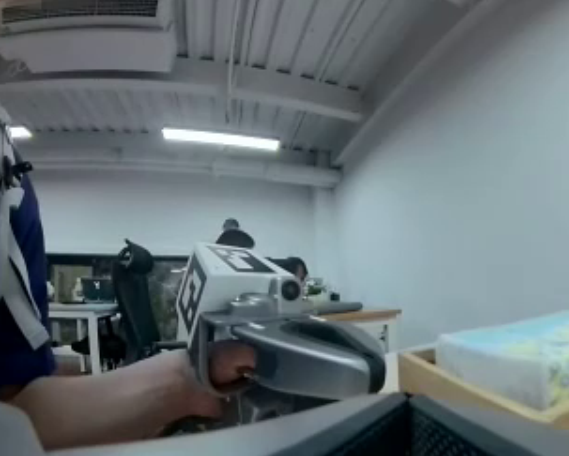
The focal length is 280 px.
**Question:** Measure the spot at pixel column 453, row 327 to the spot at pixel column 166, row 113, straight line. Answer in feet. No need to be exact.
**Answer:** Around 13 feet, point to point.

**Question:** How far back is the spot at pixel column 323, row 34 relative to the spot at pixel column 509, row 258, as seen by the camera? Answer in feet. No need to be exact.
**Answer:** It's 4 feet farther away.

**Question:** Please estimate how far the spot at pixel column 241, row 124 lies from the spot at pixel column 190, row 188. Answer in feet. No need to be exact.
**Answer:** roughly 4 feet

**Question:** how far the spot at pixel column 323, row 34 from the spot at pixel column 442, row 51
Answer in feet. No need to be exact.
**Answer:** Somewhere around 3 feet.

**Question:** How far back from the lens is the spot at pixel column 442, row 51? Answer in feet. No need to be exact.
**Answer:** 6 feet, roughly.

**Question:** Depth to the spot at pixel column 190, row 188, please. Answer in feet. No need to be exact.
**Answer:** Roughly 14 feet.

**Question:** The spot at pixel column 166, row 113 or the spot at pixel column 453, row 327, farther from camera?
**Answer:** I'd go with the spot at pixel column 166, row 113.

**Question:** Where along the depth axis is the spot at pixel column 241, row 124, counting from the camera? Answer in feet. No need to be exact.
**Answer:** Approximately 13 feet.

